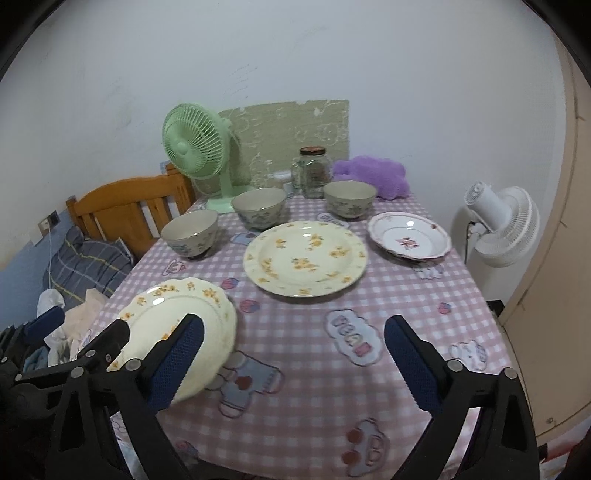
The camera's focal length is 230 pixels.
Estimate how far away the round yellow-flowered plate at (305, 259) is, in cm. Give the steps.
Actual size ≈ 20.4 cm
Opposite edges: (243, 259), (368, 259)
Apparent size = 368 - 243 = 125 px
Depth = focal length * actual size / apparent size = 230 * 20.4 / 125 = 37.5 cm
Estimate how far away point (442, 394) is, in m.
0.057
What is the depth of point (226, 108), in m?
0.589
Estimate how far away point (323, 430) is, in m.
0.181
